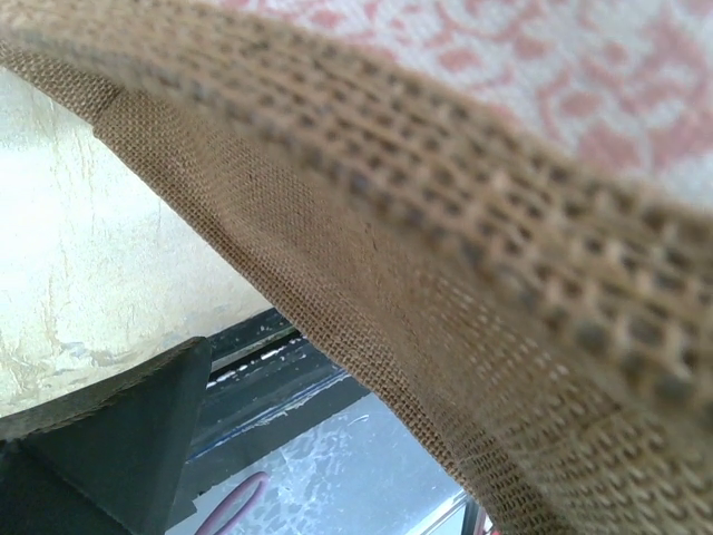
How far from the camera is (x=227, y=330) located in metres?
0.308

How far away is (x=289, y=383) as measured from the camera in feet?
1.204

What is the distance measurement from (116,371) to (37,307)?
0.216ft

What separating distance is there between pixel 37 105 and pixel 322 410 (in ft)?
1.034

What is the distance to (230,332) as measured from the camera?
1.015 ft

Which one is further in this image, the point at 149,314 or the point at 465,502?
the point at 465,502

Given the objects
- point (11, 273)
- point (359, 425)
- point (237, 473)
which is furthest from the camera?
point (359, 425)

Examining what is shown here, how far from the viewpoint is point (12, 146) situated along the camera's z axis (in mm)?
189

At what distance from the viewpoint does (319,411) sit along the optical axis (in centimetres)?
40.3

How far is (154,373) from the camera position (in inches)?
4.30

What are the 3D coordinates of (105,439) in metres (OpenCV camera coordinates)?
(-0.053, 0.034, 0.088)

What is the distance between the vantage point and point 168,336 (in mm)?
282

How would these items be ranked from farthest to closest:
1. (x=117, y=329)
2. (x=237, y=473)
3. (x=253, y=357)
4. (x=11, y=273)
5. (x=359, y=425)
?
(x=359, y=425)
(x=237, y=473)
(x=253, y=357)
(x=117, y=329)
(x=11, y=273)

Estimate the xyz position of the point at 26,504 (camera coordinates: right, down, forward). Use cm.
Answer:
(-5.4, 3.7, 6.9)

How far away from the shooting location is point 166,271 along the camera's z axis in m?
0.259

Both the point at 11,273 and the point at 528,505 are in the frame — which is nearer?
the point at 528,505

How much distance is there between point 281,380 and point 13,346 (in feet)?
0.604

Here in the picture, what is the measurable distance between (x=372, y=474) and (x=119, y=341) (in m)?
0.367

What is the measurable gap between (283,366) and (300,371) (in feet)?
0.065

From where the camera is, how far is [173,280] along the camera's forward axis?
0.265m

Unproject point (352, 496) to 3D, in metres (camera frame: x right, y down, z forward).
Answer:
(-0.011, 0.271, 0.519)

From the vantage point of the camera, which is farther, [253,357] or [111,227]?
[253,357]
